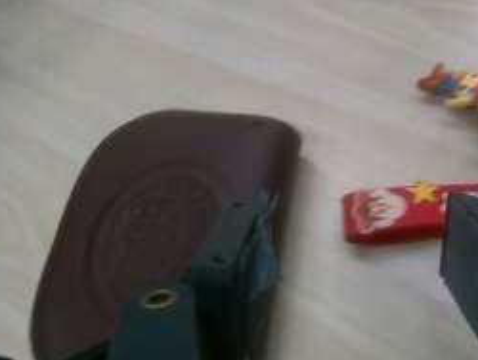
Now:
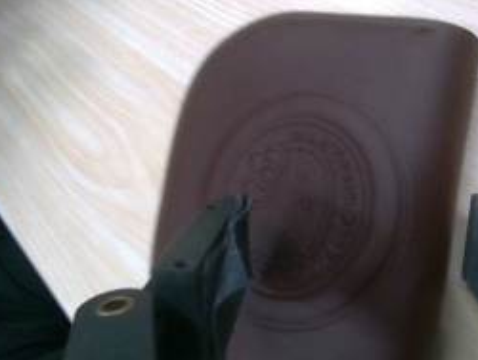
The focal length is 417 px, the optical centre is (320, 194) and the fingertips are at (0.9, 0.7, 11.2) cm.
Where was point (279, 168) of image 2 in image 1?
[153, 214]
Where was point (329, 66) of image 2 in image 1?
[195, 143]
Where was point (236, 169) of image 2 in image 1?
[119, 217]
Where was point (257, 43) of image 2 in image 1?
[144, 129]
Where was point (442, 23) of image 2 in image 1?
[270, 119]
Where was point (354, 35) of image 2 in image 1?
[213, 124]
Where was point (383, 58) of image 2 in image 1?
[231, 139]
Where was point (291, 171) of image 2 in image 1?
[163, 216]
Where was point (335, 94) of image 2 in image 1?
[198, 162]
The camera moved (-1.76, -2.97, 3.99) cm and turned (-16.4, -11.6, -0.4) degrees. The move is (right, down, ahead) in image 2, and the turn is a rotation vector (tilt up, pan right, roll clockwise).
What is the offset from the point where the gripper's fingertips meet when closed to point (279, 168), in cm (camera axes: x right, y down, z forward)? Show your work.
In image 1: (153, 214)
Lens distortion: small
Without the rotation = (153, 214) rotated by (16.4, 11.6, 0.4) degrees = (242, 94)
Shift in y = 94 - 168 = -74 px
Pixels from centre = 94 - 194 = -100 px
Depth = (focal length · move down - pixels from centre · move ahead) / shift = (417 · (-2.97) - (-100) · 3.99) / (-74) = (-1238.49 - (-399)) / (-74) = -839.49 / (-74) = 11.3 cm
Right of the camera = (x - centre x) · depth / focal length = (279 - 320) · 11.3 / 417 = -1.1 cm
Down from the camera = (y - centre y) · depth / focal length = (168 - 194) · 11.3 / 417 = -0.7 cm
Offset = (right, down, depth) - fingertips = (-1.1, -0.7, 11.3) - (0.9, 0.7, 11.2) = (-2.0, -1.4, 0.1) cm
Between the fingers? maybe
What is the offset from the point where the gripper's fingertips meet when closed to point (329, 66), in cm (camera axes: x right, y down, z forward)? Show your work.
In image 1: (195, 143)
Lens distortion: small
Without the rotation = (195, 143) rotated by (16.4, 11.6, 0.4) degrees = (278, 18)
Shift in x = 278 - 329 = -51 px
Pixels from centre = 278 - 320 = -42 px
Depth = (focal length · move right - pixels from centre · move ahead) / shift = (417 · (-1.76) - (-42) · 3.99) / (-51) = (-733.92 - (-167.58)) / (-51) = -566.34 / (-51) = 11.1 cm
Right of the camera = (x - centre x) · depth / focal length = (329 - 320) · 11.1 / 417 = 0.2 cm
Down from the camera = (y - centre y) · depth / focal length = (66 - 194) · 11.1 / 417 = -3.4 cm
Offset = (right, down, depth) - fingertips = (0.2, -3.4, 11.1) - (0.9, 0.7, 11.2) = (-0.7, -4.1, -0.1) cm
Between the fingers? no
